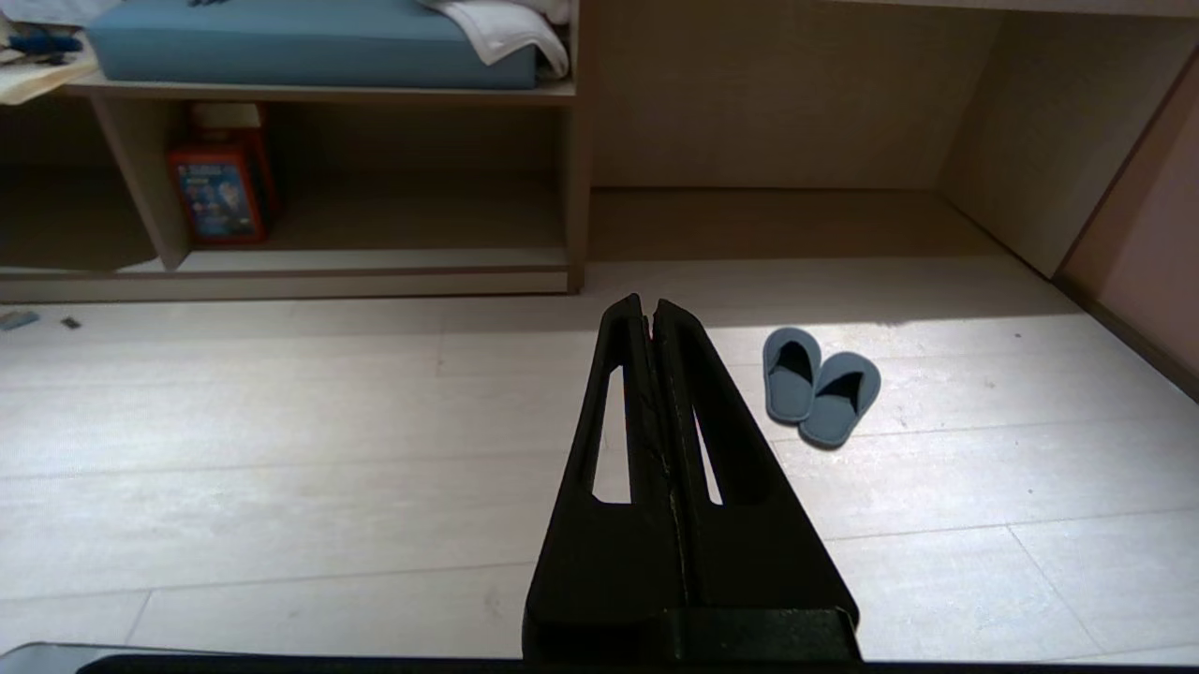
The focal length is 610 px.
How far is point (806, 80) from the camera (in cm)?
160.2
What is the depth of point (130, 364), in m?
1.061
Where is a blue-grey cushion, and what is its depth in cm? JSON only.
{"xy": [318, 43], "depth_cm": 97.0}
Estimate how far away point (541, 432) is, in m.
1.004
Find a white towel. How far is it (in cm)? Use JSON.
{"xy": [522, 29], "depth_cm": 102.1}
